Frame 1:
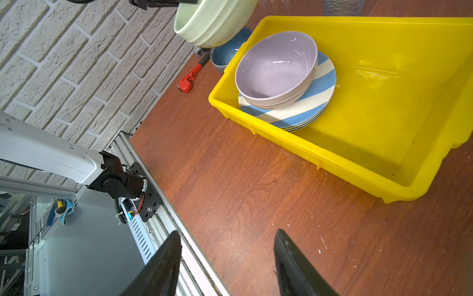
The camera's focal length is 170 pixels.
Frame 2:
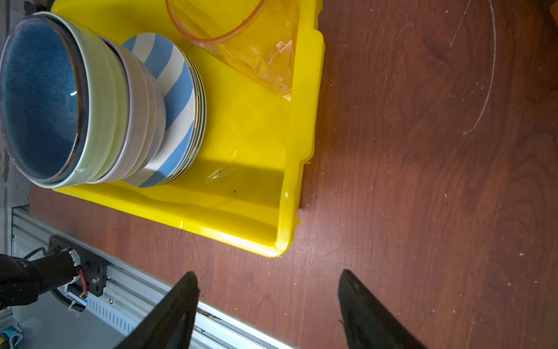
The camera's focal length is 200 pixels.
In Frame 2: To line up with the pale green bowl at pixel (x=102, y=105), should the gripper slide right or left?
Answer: Left
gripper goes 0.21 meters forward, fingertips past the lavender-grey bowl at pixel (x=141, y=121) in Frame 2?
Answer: Yes
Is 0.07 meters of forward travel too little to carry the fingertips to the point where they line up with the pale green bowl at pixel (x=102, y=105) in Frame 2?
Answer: Yes
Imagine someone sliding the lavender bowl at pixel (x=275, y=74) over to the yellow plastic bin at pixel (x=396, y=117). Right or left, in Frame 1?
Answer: Right
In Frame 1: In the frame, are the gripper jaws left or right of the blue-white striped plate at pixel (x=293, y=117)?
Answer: Left
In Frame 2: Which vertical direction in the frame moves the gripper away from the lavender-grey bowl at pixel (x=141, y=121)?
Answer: Down
